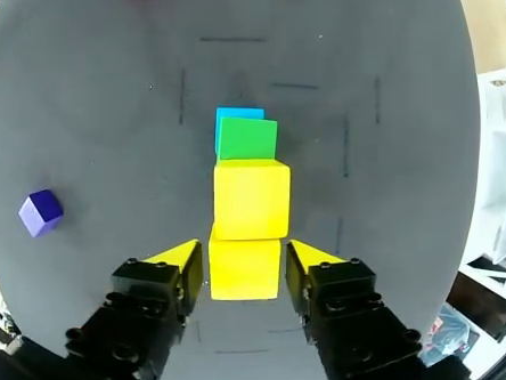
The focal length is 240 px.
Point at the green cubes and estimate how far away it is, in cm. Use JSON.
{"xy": [247, 137], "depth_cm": 11.7}
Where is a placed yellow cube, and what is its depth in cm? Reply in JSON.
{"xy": [252, 195], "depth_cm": 8.9}
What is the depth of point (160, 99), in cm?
17.0
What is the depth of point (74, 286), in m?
0.175
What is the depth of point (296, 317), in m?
0.191
